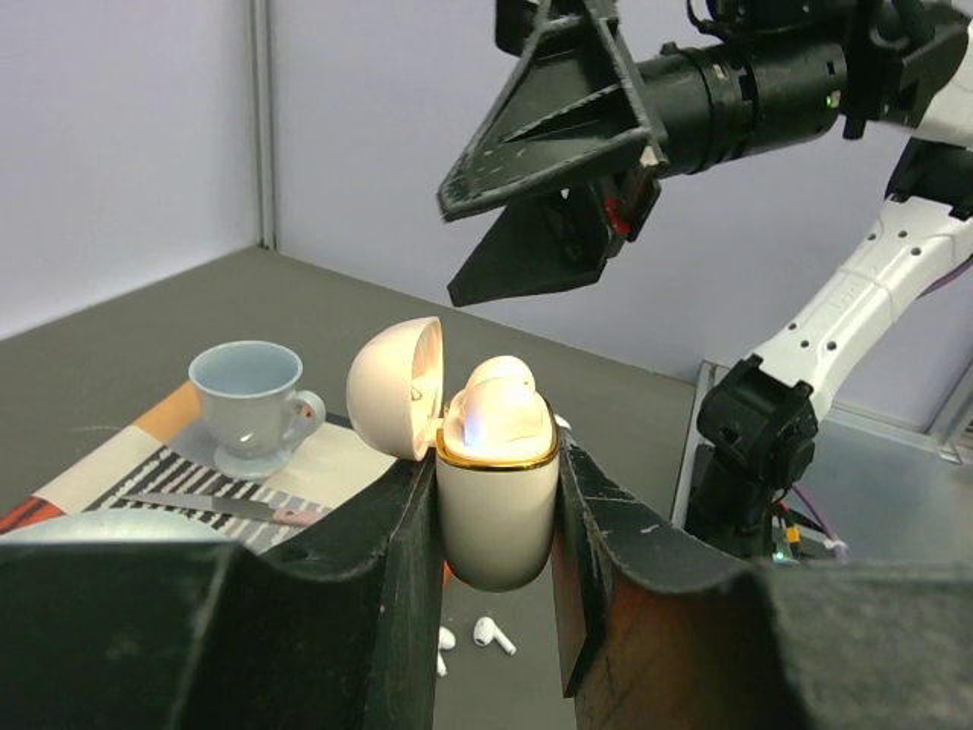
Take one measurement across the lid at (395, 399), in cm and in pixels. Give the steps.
Physical size ≈ 2.4 cm
Edges: (395, 324), (395, 457)
Apparent size = 457 - 324 = 133 px
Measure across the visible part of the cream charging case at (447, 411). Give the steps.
Physical size ≈ 5.2 cm
Edges: (389, 327), (548, 557)
Apparent size = √((548 - 389)² + (557 - 327)²) = 280 px
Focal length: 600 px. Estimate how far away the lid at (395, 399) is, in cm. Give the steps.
Depth = focal length · physical size / apparent size = 600 · 2.4 / 133 = 10.8 cm
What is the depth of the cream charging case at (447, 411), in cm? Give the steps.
Depth = focal length · physical size / apparent size = 600 · 5.2 / 280 = 11.1 cm
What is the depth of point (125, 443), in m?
0.497
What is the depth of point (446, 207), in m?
0.223
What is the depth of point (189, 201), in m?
0.836
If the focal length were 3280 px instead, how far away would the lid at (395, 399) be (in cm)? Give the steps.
Depth = focal length · physical size / apparent size = 3280 · 2.4 / 133 = 59.2 cm
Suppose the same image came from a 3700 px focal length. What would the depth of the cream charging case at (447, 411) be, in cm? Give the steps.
Depth = focal length · physical size / apparent size = 3700 · 5.2 / 280 = 68.7 cm
